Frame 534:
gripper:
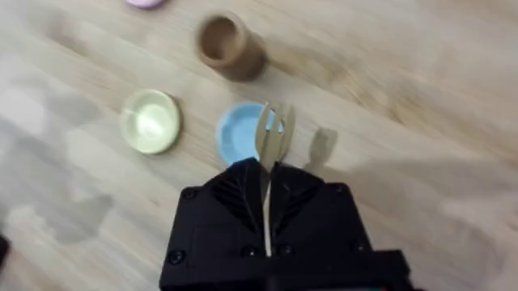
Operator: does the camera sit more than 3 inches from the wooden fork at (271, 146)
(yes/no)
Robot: yes
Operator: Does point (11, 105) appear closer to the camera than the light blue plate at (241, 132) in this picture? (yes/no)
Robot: no
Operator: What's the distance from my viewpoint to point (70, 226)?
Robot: 15.6 inches
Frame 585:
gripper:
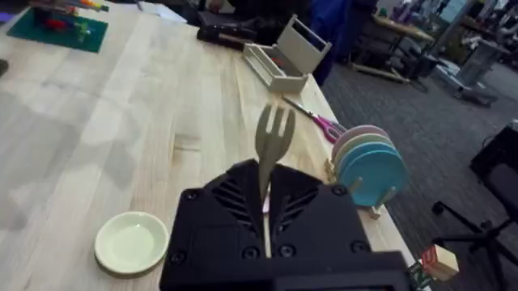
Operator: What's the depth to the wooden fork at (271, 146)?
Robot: 7.7 inches
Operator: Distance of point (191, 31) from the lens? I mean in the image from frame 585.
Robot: 35.6 inches
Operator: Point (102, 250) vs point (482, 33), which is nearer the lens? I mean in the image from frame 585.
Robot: point (102, 250)
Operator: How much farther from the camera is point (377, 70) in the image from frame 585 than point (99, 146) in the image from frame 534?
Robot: 147.5 inches
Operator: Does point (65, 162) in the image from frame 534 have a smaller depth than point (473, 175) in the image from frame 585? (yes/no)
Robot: yes
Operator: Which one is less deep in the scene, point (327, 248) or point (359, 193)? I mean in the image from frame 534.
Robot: point (327, 248)
